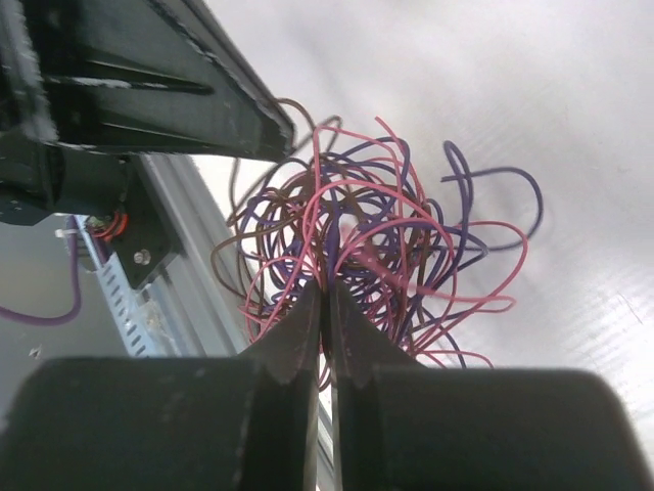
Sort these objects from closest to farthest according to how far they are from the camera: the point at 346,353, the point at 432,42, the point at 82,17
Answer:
1. the point at 346,353
2. the point at 82,17
3. the point at 432,42

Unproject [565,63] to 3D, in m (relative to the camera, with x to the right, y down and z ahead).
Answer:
(0.120, -0.093, 0.202)

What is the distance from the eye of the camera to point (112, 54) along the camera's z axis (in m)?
0.128

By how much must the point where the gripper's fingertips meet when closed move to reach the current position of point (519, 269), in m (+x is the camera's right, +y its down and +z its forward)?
(0.101, -0.005, 0.060)

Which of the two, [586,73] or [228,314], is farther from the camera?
[228,314]

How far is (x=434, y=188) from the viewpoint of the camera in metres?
0.232

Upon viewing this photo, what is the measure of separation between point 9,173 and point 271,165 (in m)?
0.175

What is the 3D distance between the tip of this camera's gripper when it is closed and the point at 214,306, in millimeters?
193

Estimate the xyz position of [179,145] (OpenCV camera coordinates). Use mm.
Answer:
(-56, -37, 145)

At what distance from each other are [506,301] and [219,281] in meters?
0.209

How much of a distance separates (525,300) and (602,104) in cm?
10.4

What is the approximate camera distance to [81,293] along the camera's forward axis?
1.375 ft

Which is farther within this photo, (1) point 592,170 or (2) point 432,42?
(2) point 432,42

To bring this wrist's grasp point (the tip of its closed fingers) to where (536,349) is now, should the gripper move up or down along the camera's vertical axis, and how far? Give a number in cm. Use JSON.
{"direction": "down", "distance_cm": 3.6}

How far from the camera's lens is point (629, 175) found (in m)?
0.189

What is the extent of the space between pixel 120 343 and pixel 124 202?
0.140 m

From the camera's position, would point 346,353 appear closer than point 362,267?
Yes

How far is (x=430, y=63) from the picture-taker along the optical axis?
234mm

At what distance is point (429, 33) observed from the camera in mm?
235

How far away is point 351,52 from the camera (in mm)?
259

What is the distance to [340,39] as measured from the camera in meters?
0.263

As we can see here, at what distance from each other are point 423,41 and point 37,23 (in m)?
0.195

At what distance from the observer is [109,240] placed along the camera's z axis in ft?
1.217

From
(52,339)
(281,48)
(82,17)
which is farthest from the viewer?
(52,339)

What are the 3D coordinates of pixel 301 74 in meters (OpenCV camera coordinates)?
(-0.020, -0.120, 0.277)

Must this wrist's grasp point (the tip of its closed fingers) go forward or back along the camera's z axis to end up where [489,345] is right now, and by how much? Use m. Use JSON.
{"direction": "forward", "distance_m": 0.068}

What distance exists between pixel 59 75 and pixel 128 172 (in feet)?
0.810
